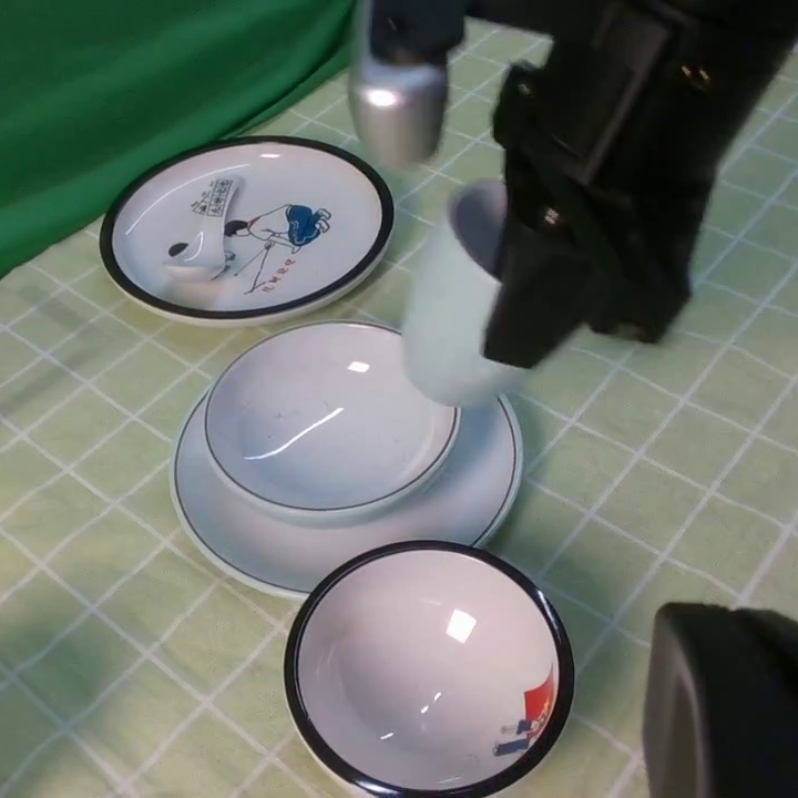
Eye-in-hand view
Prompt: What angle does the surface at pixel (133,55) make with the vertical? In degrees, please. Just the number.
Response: 5

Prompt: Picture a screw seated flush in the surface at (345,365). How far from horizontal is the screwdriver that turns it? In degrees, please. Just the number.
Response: 72

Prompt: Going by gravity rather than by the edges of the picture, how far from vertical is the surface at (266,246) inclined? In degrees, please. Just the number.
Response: 89

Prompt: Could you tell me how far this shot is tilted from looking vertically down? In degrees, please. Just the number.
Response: 43

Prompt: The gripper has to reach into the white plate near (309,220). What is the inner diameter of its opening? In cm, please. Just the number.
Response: 18

